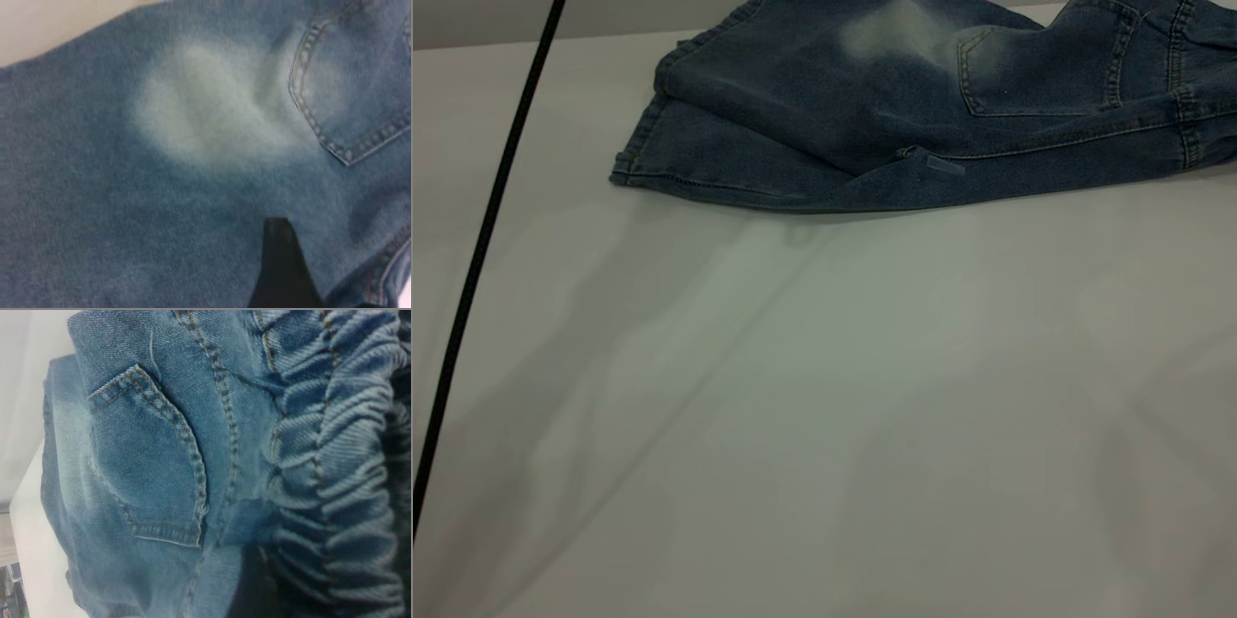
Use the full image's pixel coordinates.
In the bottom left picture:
Of pixel column 49, row 348 and pixel column 14, row 549, the camera is closer to pixel column 49, row 348.
Relative to the camera, pixel column 29, row 381 sits at a depth of 544 mm.
Pixel column 44, row 326 is at a depth of 442 mm.
The camera sees pixel column 9, row 500 at a depth of 1072 mm.
Straight-line distance, pixel column 29, row 381 to pixel column 9, row 500: 636 mm.
The range from the camera to pixel column 36, row 383 is 552 mm.
The depth of pixel column 36, row 470 is 685 mm.
